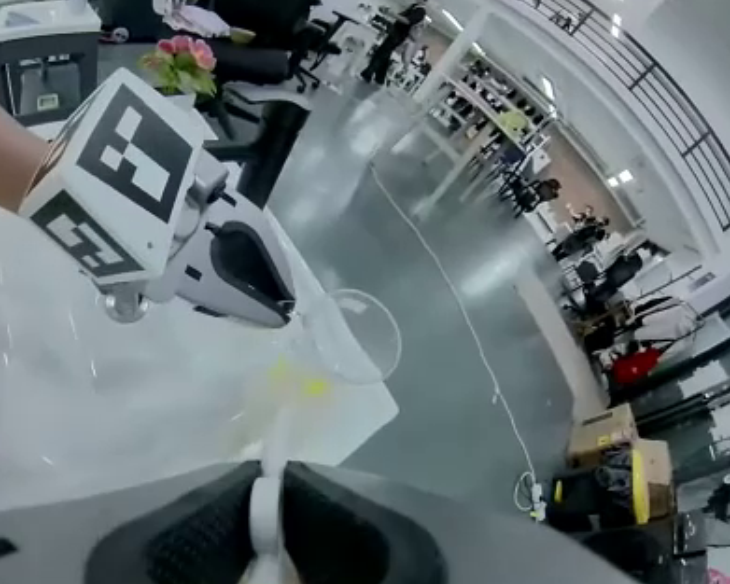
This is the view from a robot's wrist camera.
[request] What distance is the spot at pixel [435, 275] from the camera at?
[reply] Approx. 1670 mm
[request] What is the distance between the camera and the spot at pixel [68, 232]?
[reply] Approx. 82 mm
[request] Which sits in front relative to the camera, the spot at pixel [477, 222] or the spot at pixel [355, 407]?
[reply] The spot at pixel [355, 407]
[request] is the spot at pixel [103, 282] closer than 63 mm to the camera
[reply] No
